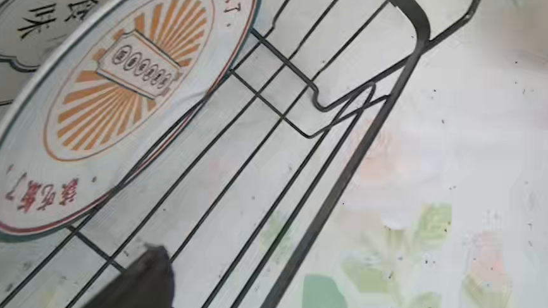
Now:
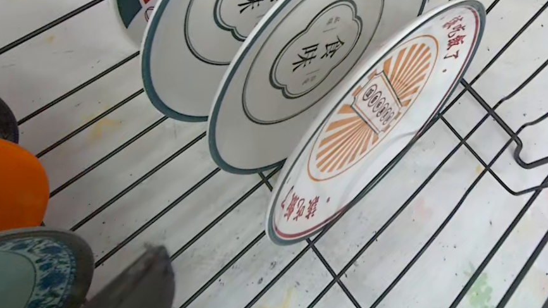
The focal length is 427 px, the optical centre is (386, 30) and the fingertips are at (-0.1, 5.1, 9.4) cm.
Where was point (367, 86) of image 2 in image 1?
[115, 47]
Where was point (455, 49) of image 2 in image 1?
[236, 1]
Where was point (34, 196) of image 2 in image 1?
out of view
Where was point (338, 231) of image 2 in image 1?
[114, 209]
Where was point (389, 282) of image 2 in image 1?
[175, 249]
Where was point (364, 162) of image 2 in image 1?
[140, 131]
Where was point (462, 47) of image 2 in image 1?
out of view
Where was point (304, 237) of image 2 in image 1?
[61, 226]
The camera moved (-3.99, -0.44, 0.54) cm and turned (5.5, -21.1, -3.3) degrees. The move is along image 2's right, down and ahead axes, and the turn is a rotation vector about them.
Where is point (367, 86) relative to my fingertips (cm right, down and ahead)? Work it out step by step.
Same point in image 1: (115, 47)
Lens distortion: small
Without the rotation = (115, 47) rotated by (-5.5, 21.1, 3.3) degrees = (298, 74)
Shift in x = 298 - 367 = -69 px
Pixels from centre = 298 - 386 = -88 px
Depth = (focal length * move right - pixels from centre * move ahead) / shift = (427 * (-3.99) - (-88) * 0.54) / (-69) = (-1703.73 - (-47.52)) / (-69) = -1656.21 / (-69) = 24.0 cm
Right of the camera ≈ -1.0 cm
Down from the camera ≈ 2.9 cm
From the fingertips = (right, down, depth) - fingertips = (-1.0, 2.9, 24.0) - (-0.1, 5.1, 9.4) = (-0.9, -2.2, 14.6) cm
Would closing now pinch that exact spot? no
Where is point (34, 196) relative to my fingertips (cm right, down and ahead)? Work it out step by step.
Same point in image 1: out of view, so can't triangulate
Estimated depth ≈ 24.8 cm
Right of the camera ≈ -20.4 cm
Down from the camera ≈ 9.1 cm
From the fingertips = (right, down, depth) - fingertips = (-20.4, 9.1, 24.8) - (-0.1, 5.1, 9.4) = (-20.3, 4.0, 15.4) cm
Would closing now pinch that exact spot? no
